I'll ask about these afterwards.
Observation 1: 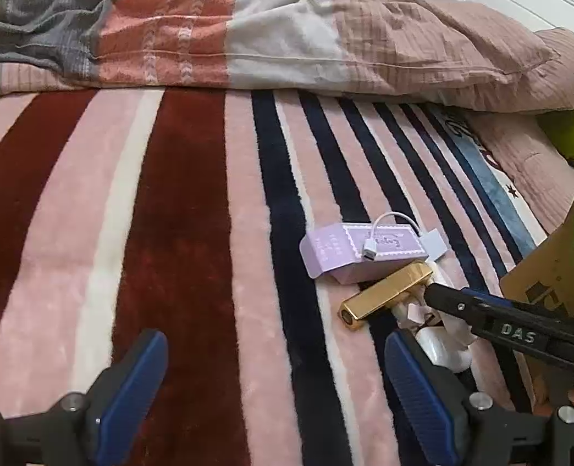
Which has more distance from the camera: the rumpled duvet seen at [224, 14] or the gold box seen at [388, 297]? The rumpled duvet.
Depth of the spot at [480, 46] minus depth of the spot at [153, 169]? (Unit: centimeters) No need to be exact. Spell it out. Eighteen centimetres.
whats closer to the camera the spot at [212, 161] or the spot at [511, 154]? The spot at [212, 161].
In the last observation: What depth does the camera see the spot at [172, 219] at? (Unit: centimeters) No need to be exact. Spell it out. Twenty-four centimetres.
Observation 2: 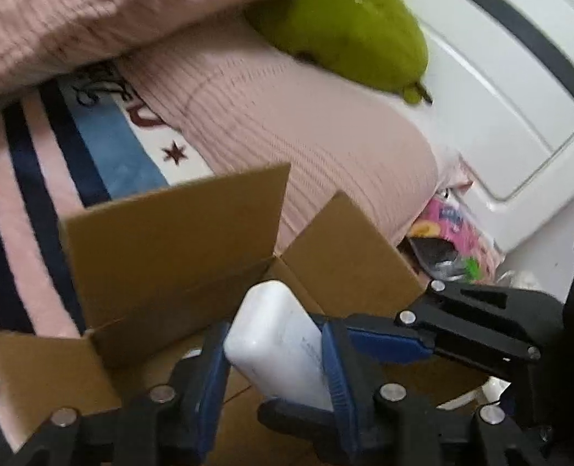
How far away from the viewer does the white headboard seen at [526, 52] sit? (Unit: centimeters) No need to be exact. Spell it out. Forty-four centimetres.
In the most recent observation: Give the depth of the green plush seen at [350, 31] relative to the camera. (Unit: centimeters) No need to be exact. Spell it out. Forty-five centimetres.
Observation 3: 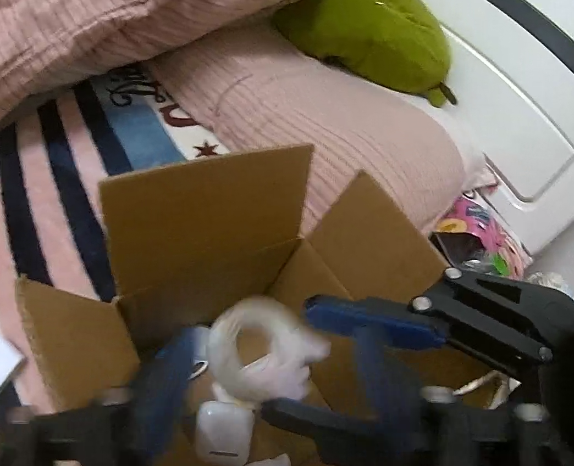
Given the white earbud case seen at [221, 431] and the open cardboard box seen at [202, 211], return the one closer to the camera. The open cardboard box.
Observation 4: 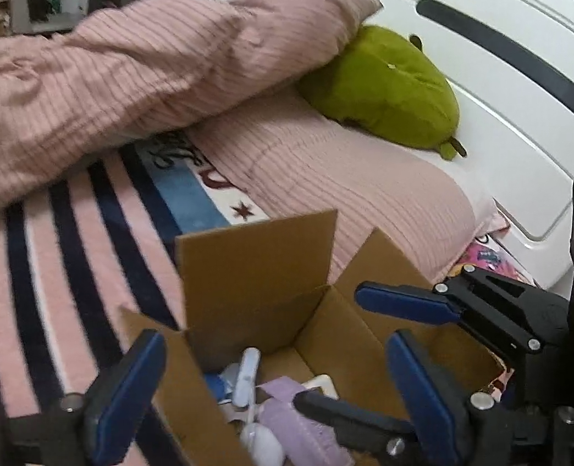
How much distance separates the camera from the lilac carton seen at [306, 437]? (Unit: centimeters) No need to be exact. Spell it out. Twenty-three centimetres.
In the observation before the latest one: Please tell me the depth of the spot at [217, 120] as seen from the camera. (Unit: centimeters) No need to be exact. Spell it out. Forty-two centimetres.
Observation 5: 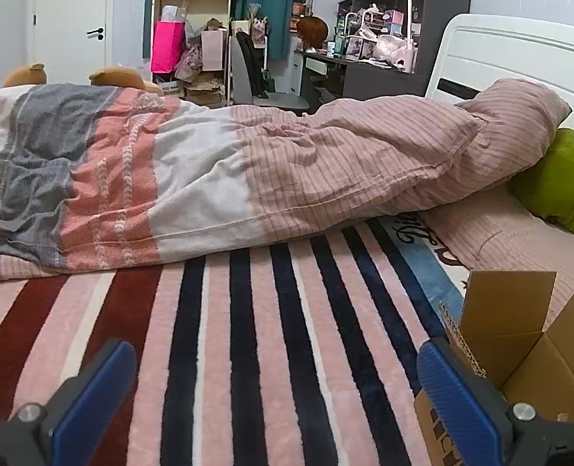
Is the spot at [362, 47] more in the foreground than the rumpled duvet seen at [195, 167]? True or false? False.
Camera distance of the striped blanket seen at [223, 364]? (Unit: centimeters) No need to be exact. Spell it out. Thirty-five centimetres.
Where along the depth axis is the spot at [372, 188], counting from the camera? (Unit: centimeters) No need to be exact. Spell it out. Fifty-two centimetres.
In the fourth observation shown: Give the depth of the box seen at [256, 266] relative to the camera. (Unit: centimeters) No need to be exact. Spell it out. Twenty-three centimetres.
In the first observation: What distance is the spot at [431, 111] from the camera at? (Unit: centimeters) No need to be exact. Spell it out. Sixty centimetres.
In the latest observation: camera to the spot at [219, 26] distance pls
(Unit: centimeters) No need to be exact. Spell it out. Two hundred twenty-nine centimetres.
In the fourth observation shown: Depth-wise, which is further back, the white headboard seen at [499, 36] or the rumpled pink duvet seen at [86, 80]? The white headboard.
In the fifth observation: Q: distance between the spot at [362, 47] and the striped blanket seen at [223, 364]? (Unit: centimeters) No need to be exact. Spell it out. One hundred sixty centimetres.
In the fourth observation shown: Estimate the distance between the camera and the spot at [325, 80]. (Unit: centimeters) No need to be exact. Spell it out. Fifty-nine centimetres.
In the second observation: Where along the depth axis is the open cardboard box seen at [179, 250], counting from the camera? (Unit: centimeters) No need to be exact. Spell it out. Seventeen centimetres.
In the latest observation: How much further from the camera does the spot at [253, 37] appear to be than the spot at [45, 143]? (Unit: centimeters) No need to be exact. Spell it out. One hundred seventy-nine centimetres.
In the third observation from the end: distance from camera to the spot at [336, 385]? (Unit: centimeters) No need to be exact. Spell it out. Twenty-six centimetres.
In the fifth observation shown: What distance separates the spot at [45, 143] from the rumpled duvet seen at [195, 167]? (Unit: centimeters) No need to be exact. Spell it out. Thirty-one centimetres.
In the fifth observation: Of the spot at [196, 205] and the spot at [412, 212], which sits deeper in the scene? The spot at [412, 212].
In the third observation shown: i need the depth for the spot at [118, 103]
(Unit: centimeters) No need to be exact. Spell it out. Forty-one centimetres.
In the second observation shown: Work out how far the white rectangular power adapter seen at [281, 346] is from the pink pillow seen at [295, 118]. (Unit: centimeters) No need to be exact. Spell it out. Thirty-five centimetres.
